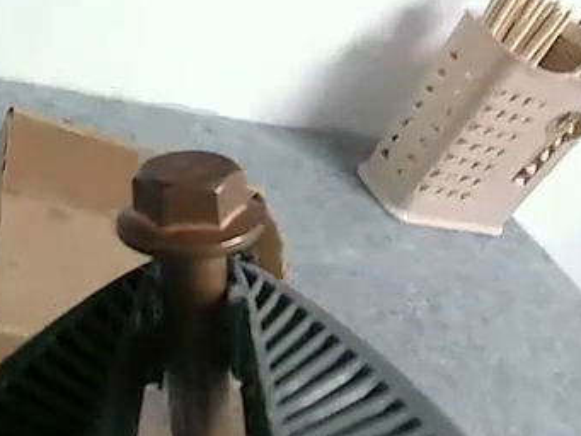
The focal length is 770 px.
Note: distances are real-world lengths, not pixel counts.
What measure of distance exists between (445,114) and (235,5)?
182 mm

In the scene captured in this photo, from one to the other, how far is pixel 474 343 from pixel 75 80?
332 millimetres

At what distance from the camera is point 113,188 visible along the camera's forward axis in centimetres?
42.9

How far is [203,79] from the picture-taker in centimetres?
58.1

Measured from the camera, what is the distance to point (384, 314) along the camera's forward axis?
52.0 centimetres

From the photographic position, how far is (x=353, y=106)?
68.8 centimetres

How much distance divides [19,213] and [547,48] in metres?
0.43

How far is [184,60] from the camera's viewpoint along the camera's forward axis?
0.56 meters

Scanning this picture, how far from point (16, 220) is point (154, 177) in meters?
0.32

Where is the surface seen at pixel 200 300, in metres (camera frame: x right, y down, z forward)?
(-0.014, 0.012, 0.115)

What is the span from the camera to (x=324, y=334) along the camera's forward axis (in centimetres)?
10.8

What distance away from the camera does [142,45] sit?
1.743 ft

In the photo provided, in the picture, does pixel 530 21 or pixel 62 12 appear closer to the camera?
pixel 62 12

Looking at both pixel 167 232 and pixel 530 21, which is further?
pixel 530 21

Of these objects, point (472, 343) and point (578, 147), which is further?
point (578, 147)

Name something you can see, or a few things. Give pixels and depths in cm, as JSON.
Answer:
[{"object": "bolt", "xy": [188, 208], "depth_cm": 10.8}]

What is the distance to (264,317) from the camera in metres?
0.11

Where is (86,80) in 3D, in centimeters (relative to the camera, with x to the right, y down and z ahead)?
(-14.5, -9.7, 53.0)
